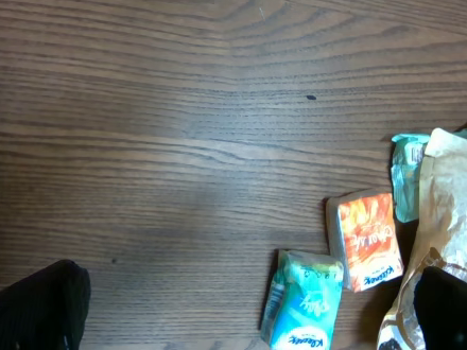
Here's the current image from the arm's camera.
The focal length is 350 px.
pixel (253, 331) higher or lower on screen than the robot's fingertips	lower
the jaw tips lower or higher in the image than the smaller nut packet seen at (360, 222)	lower
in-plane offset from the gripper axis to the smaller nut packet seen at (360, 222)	4 in to the right, then 4 in down
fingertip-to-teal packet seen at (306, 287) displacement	2 in to the right, then 5 in down, then 5 in forward
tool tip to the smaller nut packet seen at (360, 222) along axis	6 in
